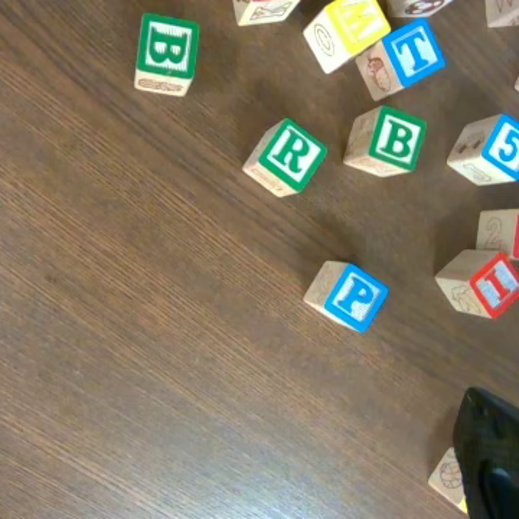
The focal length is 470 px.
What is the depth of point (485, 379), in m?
0.316
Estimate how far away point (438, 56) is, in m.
0.265
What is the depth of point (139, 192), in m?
0.273
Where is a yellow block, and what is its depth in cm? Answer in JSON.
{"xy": [366, 29], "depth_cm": 25.8}
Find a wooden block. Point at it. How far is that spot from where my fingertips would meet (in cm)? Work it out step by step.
Where the fingertips would meet: at (191, 426), depth ≈ 9.5 cm
Wooden block: at (287, 157), depth ≈ 25.4 cm
Ahead = object depth - fingertip depth = 25.4 - 9.5 = 15.9 cm
Right of the fingertips ≈ 5.0 cm
Down from the fingertips ≈ -9.0 cm
Straight-line distance = √(ahead² + right² + down²) = √(15.9² + 5.0² + (-9.0)²) = 18.9 cm
